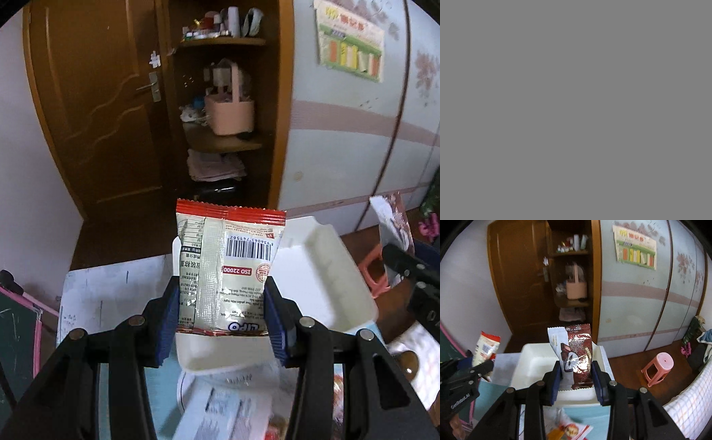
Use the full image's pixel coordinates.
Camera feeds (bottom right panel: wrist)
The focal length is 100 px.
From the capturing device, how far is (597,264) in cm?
52.3

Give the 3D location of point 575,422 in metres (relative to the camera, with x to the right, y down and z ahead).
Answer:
(-0.002, 0.231, 0.205)

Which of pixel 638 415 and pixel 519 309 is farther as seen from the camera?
pixel 519 309

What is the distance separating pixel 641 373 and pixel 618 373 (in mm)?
312

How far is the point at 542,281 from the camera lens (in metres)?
1.122

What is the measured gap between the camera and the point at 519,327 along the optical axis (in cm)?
152.6

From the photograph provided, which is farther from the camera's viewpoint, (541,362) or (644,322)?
(644,322)

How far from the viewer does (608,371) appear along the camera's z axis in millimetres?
390

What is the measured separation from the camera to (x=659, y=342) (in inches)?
45.27

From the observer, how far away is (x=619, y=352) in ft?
3.830

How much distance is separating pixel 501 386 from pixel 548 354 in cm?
27.6

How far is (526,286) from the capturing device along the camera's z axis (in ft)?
3.709

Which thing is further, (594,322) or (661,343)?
(661,343)

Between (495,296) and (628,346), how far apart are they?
1.893 meters

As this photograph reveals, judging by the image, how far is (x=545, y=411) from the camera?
279 mm

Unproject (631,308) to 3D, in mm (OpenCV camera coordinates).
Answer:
(474, -238, 784)

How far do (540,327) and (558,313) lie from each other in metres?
0.384
